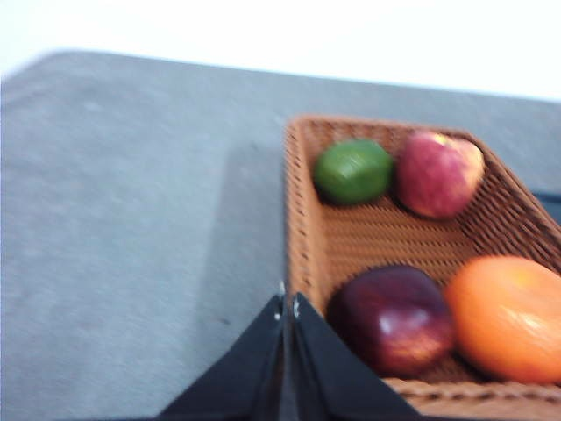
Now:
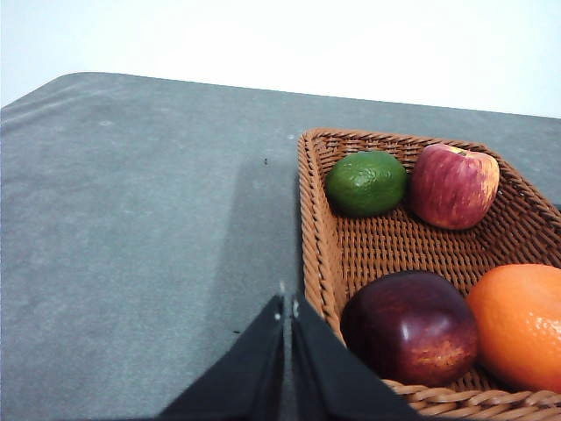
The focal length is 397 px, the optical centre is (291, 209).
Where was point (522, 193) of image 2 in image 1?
[504, 182]
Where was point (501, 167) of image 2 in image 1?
[485, 155]
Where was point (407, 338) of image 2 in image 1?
[386, 332]
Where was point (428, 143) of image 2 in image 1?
[414, 130]
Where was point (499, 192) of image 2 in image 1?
[482, 181]
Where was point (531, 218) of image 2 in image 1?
[511, 208]
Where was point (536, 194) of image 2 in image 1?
[517, 183]
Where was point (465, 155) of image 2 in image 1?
[449, 145]
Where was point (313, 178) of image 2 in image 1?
[300, 169]
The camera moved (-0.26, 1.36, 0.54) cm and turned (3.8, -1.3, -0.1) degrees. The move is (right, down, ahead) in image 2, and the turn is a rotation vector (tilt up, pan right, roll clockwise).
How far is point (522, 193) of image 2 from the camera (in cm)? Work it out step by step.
Same point in image 1: (504, 182)
Lens distortion: small
Without the rotation = (504, 182) rotated by (-3.8, 1.3, 0.1) degrees = (515, 209)
Disparity in y = 209 - 193 = 16 px
Pixels from centre = 209 - 209 = 0 px
Depth = (focal length * move down - pixels from centre * move ahead) / disparity = (397 * 1.36 - 0 * 0.54) / 16 = (539.92 - 0) / 16 = 539.92 / 16 = 33.7 cm
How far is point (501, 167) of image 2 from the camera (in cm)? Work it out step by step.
Same point in image 1: (485, 155)
Lens distortion: small
Without the rotation = (485, 155) rotated by (-3.8, 1.3, 0.1) degrees = (495, 182)
Disparity in y = 182 - 167 = 15 px
Pixels from centre = 182 - 209 = -27 px
Depth = (focal length * move down - pixels from centre * move ahead) / disparity = (397 * 1.36 - (-27) * 0.54) / 15 = (539.92 - (-14.58)) / 15 = 554.5 / 15 = 37.0 cm
